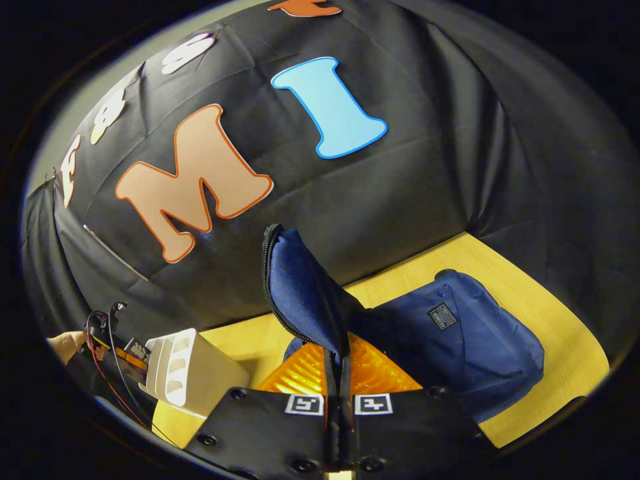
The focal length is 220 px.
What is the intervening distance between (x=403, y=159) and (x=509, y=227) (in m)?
0.393

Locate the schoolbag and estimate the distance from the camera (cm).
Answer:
(467, 347), 19.6 cm

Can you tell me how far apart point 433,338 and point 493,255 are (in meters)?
0.296

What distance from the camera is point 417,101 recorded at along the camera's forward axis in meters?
0.324

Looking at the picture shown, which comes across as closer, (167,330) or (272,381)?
(272,381)

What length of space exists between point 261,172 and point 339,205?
0.178 meters

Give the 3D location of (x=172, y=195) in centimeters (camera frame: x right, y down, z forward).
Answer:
(-34.0, -11.7, 39.4)

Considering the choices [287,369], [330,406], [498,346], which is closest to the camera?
[330,406]

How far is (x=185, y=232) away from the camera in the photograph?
44.2 centimetres

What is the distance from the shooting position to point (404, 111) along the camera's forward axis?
1.112 feet

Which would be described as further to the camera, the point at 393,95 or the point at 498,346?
the point at 393,95

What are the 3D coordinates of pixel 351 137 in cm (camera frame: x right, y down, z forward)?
(5.6, -22.7, 37.1)

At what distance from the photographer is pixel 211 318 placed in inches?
23.81

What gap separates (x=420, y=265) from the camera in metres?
0.476

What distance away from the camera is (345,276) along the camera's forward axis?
1.733 feet

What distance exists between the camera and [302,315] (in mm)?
109

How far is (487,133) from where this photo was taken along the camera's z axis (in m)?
0.324

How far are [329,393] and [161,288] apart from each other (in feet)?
2.300
